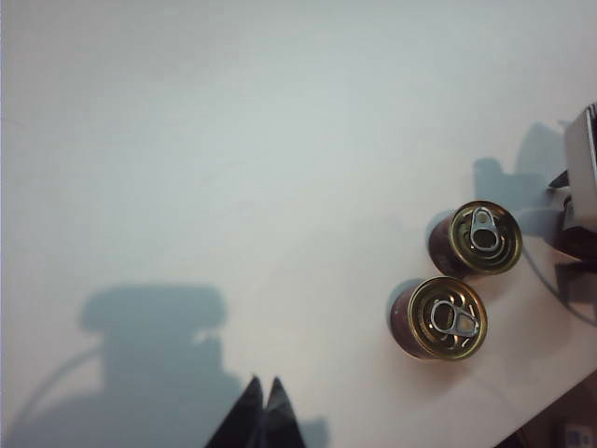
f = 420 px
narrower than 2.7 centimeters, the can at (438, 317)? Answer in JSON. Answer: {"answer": false}
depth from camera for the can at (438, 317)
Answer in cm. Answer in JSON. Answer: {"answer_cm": 27.6}
